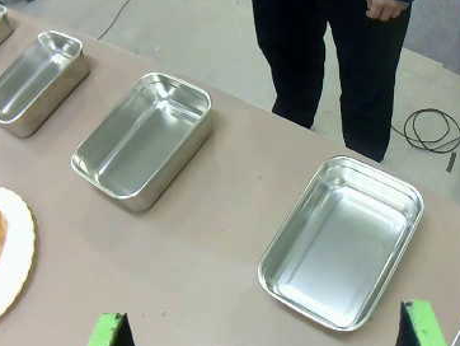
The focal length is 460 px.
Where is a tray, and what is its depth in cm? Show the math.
Position in the image: (329, 265)
Edge pixels: (290, 214), (394, 270)
Apparent size = √((394 - 290)² + (270 - 214)²) = 118 px
Actual size ≈ 13.3 cm
Distance from the camera = focal length · actual size / apparent size = 460 · 13.3 / 118 = 51.8 cm
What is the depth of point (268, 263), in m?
0.503
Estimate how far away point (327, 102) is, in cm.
174.5
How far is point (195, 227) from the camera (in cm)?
56.7
